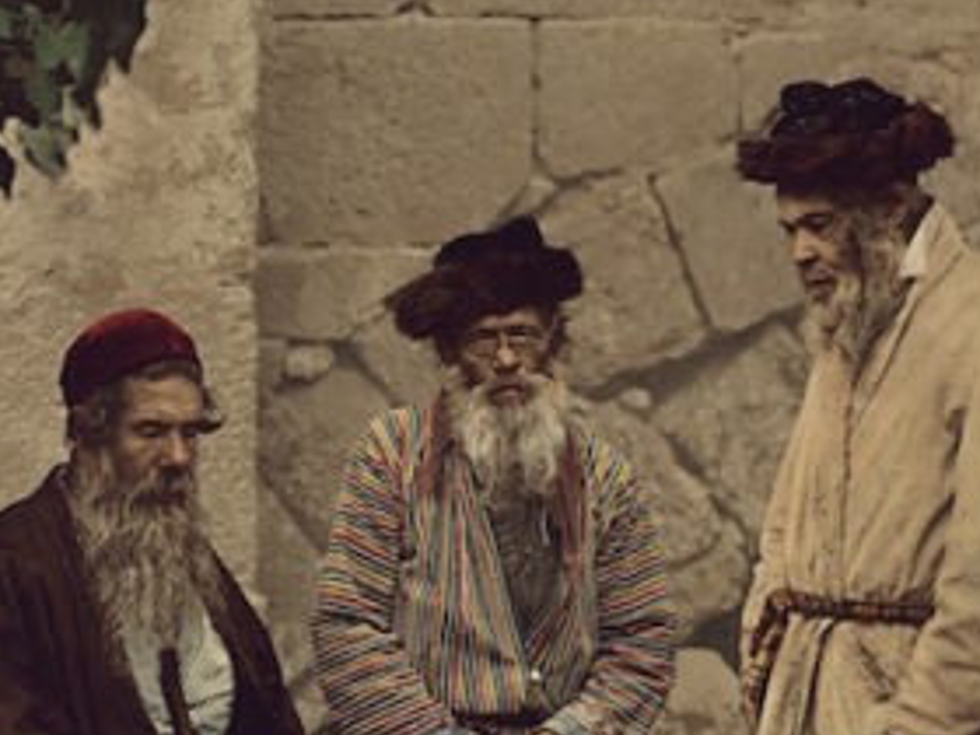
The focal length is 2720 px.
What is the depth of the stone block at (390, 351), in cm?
698.0
